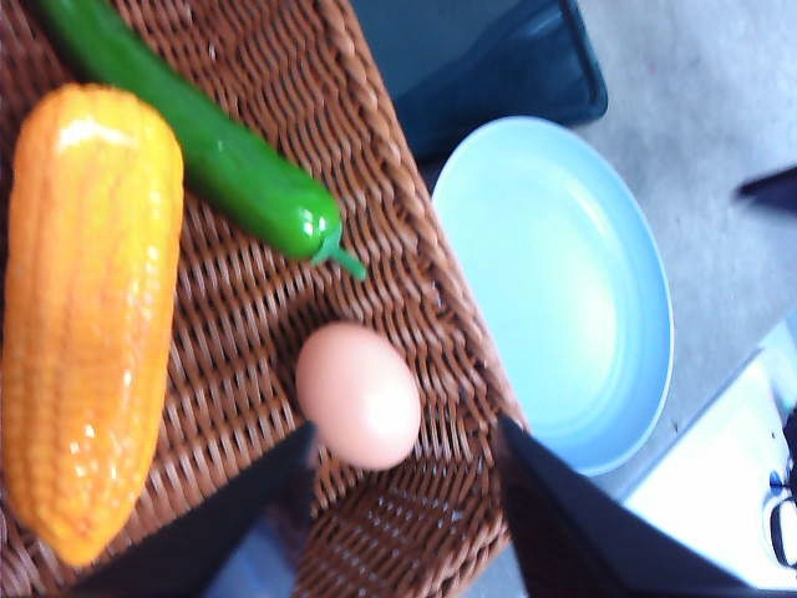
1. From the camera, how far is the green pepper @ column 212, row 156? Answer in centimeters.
20.8cm
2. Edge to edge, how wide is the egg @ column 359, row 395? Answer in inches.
1.7in
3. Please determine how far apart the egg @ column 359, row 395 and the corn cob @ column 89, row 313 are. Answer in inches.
3.7in
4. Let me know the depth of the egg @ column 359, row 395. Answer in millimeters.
210mm
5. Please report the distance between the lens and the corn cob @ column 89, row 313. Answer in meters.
0.159m
